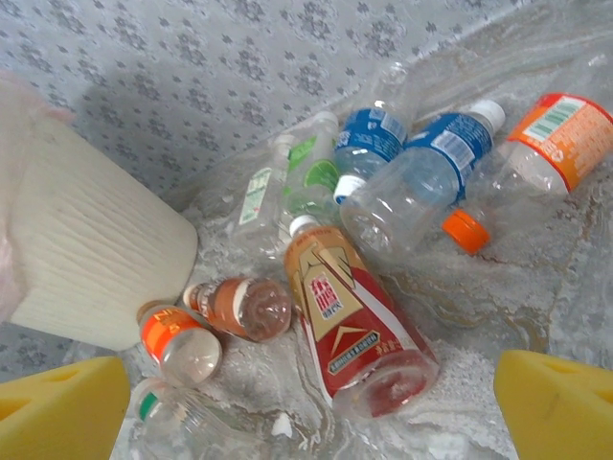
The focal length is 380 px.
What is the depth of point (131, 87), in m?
0.598
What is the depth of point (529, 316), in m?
0.233
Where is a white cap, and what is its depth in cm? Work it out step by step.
Position in the image: (486, 107)
Edge pixels: (477, 102), (503, 124)
Span in the image = sqrt((503 - 477)^2 + (124 - 102)^2) = 34 px
True span ≈ 2.8 cm
Distance = focal length * true span / span in the image = 380 * 2.8 / 34 = 31.3 cm
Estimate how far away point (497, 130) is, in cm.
31.2
